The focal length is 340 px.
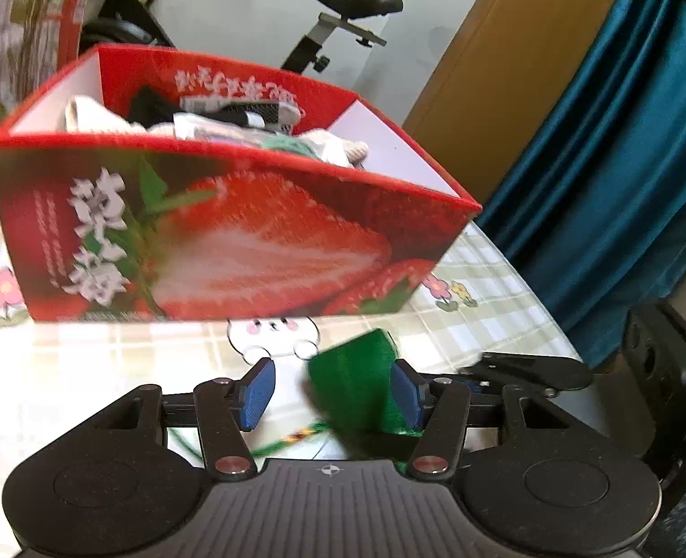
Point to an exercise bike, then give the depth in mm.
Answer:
(337, 22), 734 mm

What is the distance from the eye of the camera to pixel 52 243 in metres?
0.123

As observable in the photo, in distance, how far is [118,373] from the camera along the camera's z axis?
0.540 ft

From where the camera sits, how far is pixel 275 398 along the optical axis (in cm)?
20.4

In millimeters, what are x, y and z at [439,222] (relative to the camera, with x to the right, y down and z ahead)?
(68, -40, 229)

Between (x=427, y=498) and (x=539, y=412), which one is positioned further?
(x=539, y=412)

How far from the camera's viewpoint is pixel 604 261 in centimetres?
57.8

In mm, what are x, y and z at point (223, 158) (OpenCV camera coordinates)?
(-53, -54, 136)

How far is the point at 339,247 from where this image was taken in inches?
8.35

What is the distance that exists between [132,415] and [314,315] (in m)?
0.189

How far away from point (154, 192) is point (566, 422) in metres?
0.175

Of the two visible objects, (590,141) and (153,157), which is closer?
(153,157)

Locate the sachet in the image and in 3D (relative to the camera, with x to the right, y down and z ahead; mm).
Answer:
(353, 386), at (6, 61, 184)

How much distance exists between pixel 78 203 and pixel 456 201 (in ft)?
0.734

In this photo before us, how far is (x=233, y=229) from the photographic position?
0.556ft

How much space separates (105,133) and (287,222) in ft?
0.346

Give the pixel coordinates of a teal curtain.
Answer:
(607, 139)

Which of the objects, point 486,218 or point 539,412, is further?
point 486,218

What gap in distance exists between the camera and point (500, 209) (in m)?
0.840

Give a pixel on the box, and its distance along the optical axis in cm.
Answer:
(224, 247), 17.6 cm

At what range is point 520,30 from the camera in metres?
0.511
